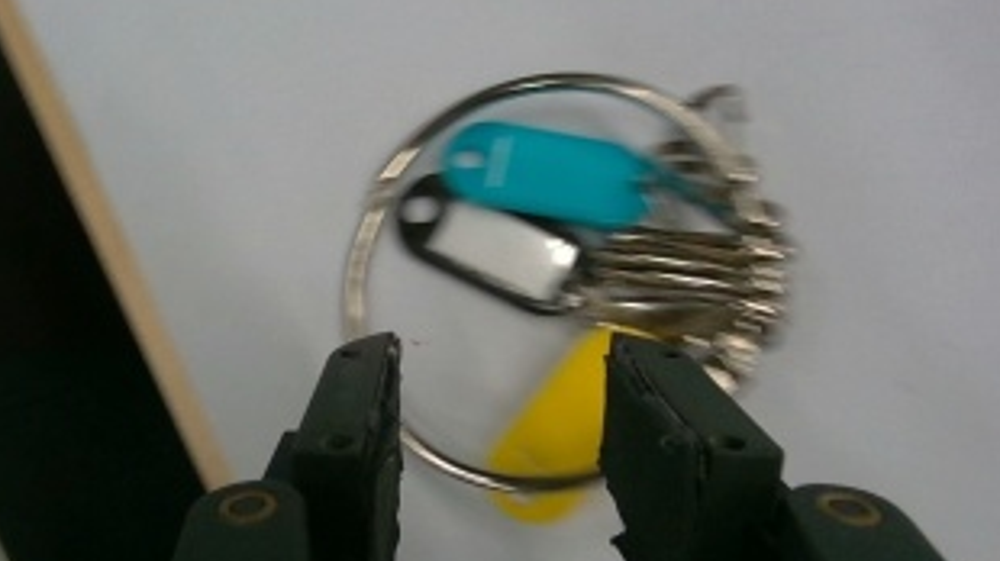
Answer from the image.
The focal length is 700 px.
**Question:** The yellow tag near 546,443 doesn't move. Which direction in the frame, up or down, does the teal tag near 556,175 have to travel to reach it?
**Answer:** down

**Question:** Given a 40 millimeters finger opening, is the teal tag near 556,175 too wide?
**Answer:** no

